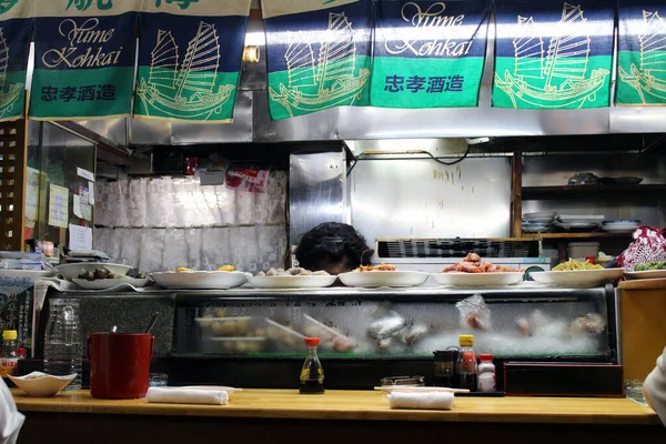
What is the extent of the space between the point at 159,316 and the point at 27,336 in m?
0.77

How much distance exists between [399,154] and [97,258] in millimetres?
3938

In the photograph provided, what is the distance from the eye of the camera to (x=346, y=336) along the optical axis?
3.57m

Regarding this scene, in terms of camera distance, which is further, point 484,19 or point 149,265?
point 149,265

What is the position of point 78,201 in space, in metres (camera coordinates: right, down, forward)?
(-2.25, -0.18, 6.29)

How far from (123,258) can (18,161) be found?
265 centimetres

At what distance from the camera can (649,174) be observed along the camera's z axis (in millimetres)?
7590

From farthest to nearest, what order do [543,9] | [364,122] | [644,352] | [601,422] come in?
[364,122] → [543,9] → [644,352] → [601,422]

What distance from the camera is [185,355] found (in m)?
3.61

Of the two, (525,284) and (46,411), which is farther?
(525,284)

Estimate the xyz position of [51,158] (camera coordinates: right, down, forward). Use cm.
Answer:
(-231, -52, 582)

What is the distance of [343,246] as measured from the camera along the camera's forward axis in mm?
5707

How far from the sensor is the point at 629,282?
3219 mm

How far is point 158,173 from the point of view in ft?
25.8

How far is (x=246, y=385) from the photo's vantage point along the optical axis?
3568mm

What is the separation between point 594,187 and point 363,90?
3894 millimetres

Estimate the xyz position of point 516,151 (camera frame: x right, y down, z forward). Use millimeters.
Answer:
(1903, -730, 7359)

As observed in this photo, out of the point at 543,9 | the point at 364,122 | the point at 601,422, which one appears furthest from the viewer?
the point at 364,122

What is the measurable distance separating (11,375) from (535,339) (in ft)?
8.42

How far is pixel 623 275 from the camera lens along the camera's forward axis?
11.2 feet

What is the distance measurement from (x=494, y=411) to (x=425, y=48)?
2.33m

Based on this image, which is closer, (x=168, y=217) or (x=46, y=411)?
(x=46, y=411)

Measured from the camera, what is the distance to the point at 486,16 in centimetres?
422
